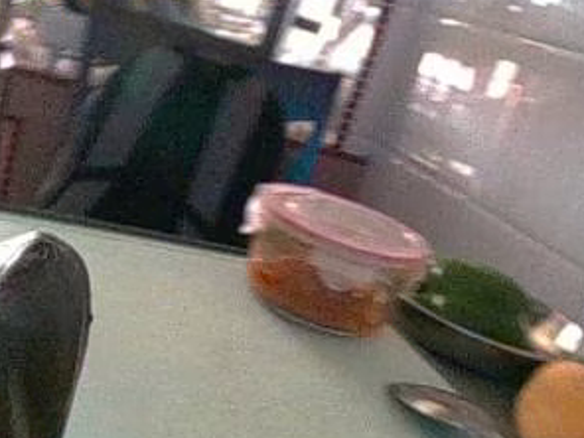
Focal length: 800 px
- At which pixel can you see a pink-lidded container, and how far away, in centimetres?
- (x=326, y=255), 43.6 cm
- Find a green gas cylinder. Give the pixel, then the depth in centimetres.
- Green gas cylinder not found
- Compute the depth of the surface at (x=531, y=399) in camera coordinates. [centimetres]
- 39.5 cm
